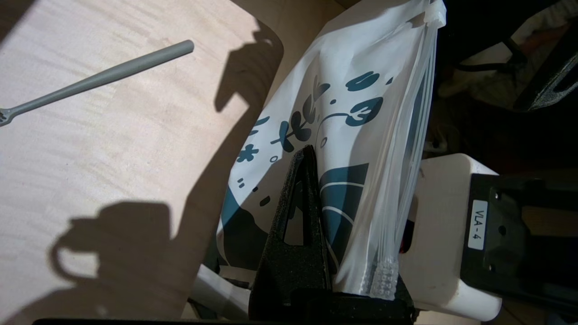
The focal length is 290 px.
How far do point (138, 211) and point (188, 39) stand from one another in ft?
0.54

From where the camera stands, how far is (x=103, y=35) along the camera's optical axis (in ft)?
0.82

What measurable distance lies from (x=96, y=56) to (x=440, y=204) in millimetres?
327

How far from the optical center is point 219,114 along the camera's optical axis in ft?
0.95

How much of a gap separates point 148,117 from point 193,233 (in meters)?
0.11

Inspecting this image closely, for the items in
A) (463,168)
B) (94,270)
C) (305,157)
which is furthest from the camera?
(463,168)

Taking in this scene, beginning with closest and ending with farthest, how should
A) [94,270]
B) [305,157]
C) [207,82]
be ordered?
[305,157], [94,270], [207,82]

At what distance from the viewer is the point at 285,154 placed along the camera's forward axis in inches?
5.26

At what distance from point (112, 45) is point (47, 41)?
4.5cm

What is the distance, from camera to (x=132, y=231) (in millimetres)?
241

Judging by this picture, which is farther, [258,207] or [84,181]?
[84,181]

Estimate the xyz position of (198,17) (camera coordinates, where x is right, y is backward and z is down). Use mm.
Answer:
(-93, -294, -150)

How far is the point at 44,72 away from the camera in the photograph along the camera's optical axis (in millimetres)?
227

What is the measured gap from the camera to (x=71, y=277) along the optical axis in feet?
0.71

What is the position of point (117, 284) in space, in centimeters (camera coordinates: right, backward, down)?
(-13.7, -23.1, 9.4)

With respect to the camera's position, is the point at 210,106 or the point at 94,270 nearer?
the point at 94,270

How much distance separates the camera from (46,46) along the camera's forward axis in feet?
0.76

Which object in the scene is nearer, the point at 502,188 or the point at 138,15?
the point at 502,188

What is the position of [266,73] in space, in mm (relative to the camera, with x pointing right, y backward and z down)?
(-27, -326, -103)

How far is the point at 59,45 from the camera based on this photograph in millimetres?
234

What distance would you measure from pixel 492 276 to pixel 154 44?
0.34m

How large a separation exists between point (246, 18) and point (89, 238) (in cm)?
26.1

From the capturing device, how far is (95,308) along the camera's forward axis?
22.2 centimetres
